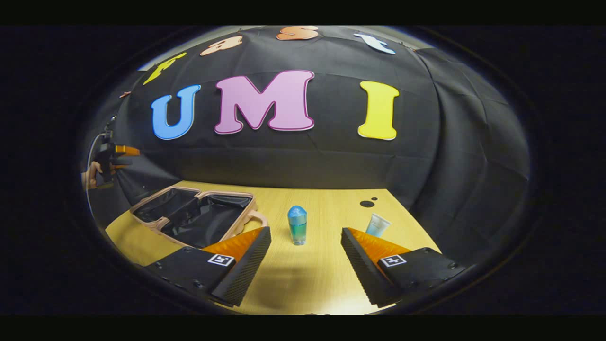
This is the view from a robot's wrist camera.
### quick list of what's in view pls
gripper fingers, open case, blue-topped bottle, pale tube, table, black cloth, colorful letters

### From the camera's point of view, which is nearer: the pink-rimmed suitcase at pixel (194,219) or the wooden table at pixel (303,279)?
wooden table

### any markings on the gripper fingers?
Each finger carries a square black-and-white fiducial-style tag.

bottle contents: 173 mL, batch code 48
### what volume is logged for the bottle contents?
The bottle contents are logged as 173 mL.

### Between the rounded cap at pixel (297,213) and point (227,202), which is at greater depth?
point (227,202)

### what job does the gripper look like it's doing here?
It looks set to pick up small items from the table, possibly to pack them into the open case.

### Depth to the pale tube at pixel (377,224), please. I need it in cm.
25.2

